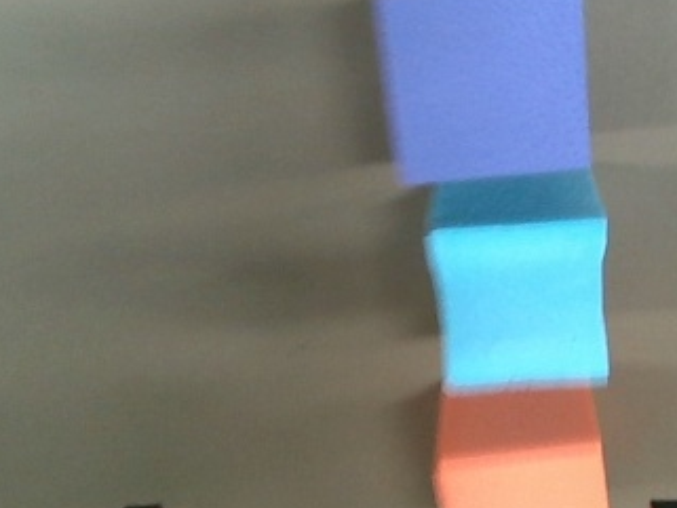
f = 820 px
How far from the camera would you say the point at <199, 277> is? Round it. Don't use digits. Thirty-six centimetres
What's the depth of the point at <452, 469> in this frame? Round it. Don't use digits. Thirty-one centimetres
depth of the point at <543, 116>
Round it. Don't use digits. Twenty-four centimetres
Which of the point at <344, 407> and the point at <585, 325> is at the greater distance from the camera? The point at <344, 407>
